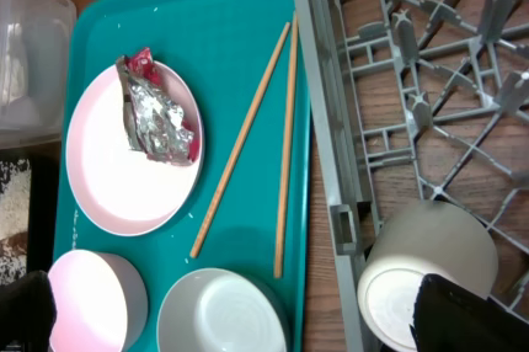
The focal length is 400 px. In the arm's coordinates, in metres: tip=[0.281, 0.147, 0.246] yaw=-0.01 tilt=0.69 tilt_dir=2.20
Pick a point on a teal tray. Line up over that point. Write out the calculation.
Teal tray: at (207, 20)
Where the gripper would land: (353, 233)
Offset right in the image: about -0.158 m
Offset up in the image: about 0.199 m
Image right, in the arm's axes = (cos(yaw), sin(yaw)) = (cos(-0.01), sin(-0.01)) = (1.000, -0.010)
Image up, in the arm's axes = (-sin(yaw), cos(yaw)) = (0.010, 1.000)
Move = offset right * image right + offset up * image up = -0.158 * (1.000, -0.010) + 0.199 * (0.010, 1.000) = (-0.156, 0.201) m
Target = tip + move = (0.281, 0.147) + (-0.156, 0.201) = (0.125, 0.348) m
Distance to move = sqrt((-0.156)^2 + 0.201^2) = 0.254 m
Lined up before the move (within 0.02 m)? 0.254 >= 0.02, so no
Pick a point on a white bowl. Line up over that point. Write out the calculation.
White bowl: at (220, 328)
Where the gripper would land: (353, 233)
Offset right in the image: about -0.137 m
Offset up in the image: about -0.101 m
Image right, in the arm's axes = (cos(yaw), sin(yaw)) = (cos(-0.01), sin(-0.01)) = (1.000, -0.010)
Image up, in the arm's axes = (-sin(yaw), cos(yaw)) = (0.010, 1.000)
Move = offset right * image right + offset up * image up = -0.137 * (1.000, -0.010) + (-0.101) * (0.010, 1.000) = (-0.138, -0.100) m
Target = tip + move = (0.281, 0.147) + (-0.138, -0.100) = (0.143, 0.047) m
Distance to move = sqrt((-0.138)^2 + (-0.100)^2) = 0.170 m
Lined up before the move (within 0.02 m)? 0.170 >= 0.02, so no
